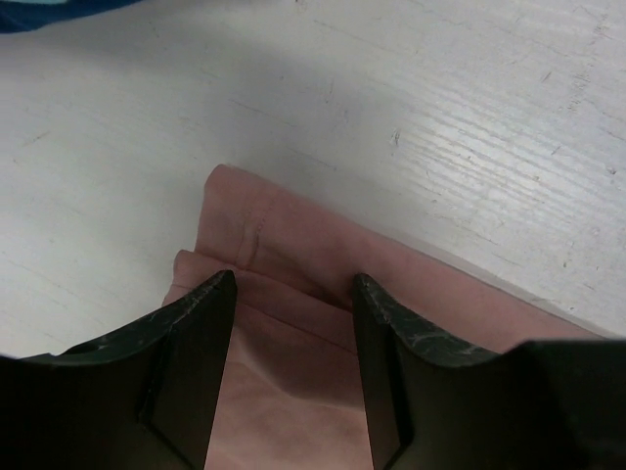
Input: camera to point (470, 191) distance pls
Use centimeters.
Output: 14.9
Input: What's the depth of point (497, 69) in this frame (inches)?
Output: 5.4
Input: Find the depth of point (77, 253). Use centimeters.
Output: 19.0
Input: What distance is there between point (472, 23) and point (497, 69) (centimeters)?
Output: 1.9
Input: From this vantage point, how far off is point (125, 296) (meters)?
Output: 0.190
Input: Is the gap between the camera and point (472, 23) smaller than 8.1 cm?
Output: No.
